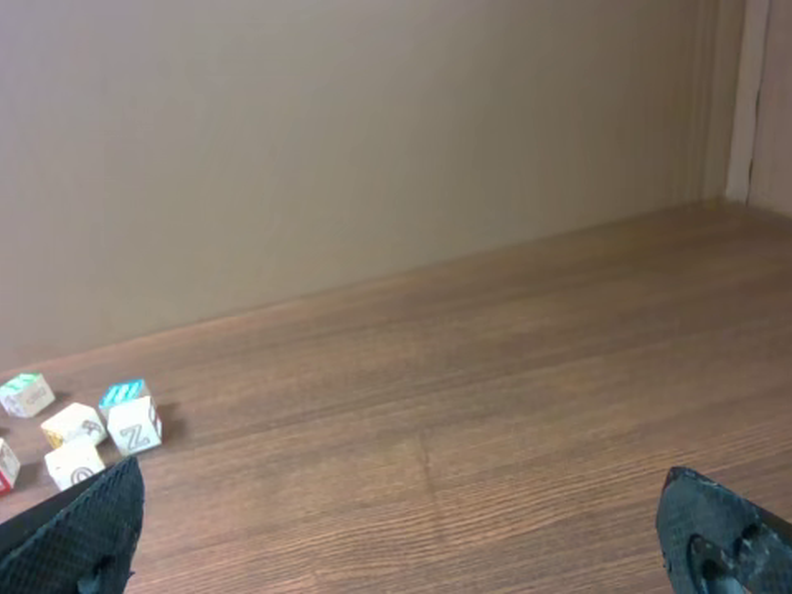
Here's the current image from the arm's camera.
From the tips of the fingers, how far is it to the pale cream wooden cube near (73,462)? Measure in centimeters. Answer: 37.7
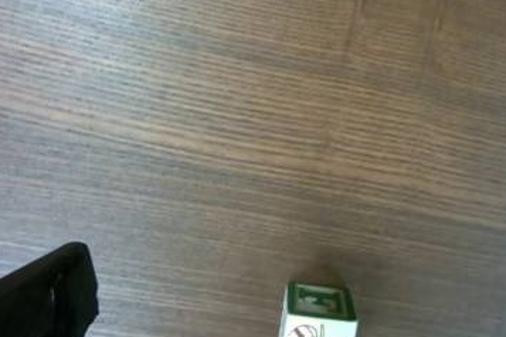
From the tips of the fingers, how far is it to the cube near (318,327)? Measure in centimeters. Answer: 10.8
